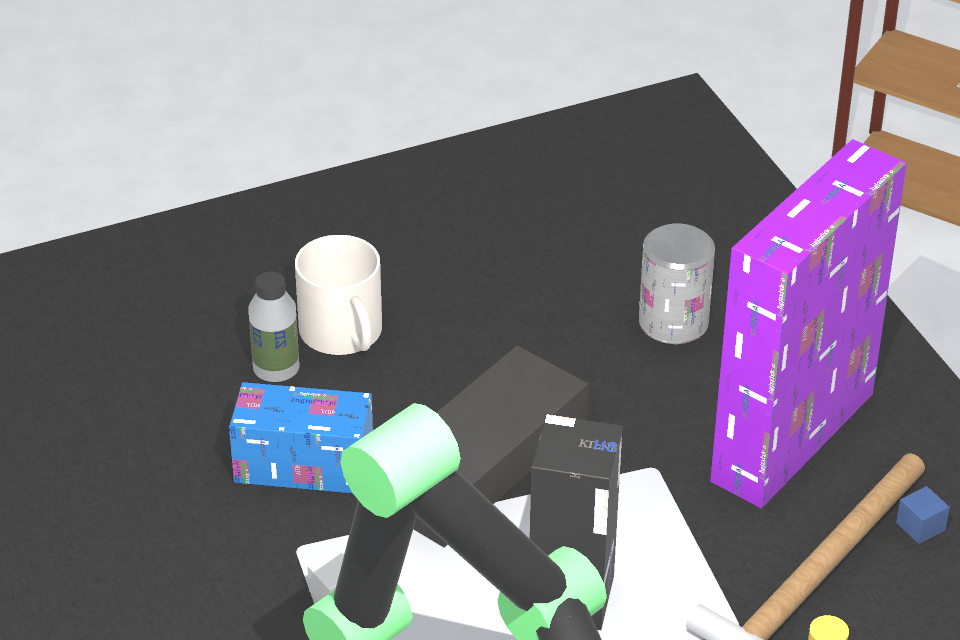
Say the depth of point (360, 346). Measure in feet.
8 feet.

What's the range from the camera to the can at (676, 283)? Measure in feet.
8 feet.

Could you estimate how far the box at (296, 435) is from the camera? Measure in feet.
8 feet.

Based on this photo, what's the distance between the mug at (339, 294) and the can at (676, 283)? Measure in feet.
1 foot.

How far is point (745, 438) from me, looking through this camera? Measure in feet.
8 feet.

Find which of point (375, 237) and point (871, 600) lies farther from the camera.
Point (375, 237).

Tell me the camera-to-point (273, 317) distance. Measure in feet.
8 feet.

